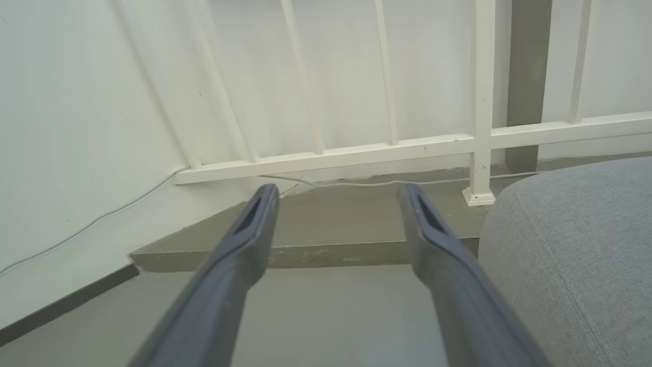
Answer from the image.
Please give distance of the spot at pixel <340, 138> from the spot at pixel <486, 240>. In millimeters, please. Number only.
657
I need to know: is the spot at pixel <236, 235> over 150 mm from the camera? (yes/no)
no
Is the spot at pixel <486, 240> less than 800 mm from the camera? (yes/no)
yes
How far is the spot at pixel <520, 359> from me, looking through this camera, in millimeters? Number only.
55
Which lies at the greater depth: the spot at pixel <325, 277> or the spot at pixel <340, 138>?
spot at pixel <340, 138>
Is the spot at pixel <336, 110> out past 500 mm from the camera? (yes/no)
yes
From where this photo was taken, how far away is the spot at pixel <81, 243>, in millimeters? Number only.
819
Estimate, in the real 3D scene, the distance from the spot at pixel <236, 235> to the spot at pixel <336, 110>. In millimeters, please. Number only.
927
